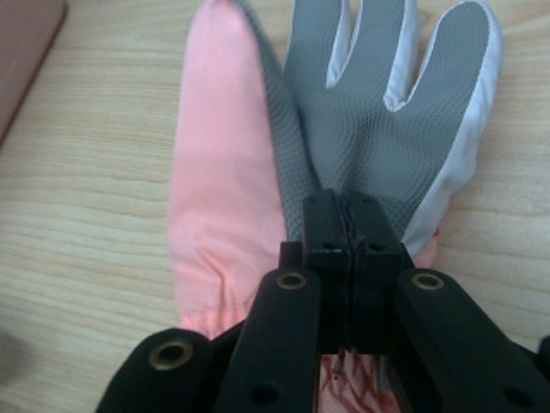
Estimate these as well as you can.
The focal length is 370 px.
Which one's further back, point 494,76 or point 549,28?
point 549,28
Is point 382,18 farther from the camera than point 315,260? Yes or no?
yes
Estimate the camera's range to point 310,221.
3.5 in
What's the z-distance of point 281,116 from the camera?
5.1 in
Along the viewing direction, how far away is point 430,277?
2.8 in
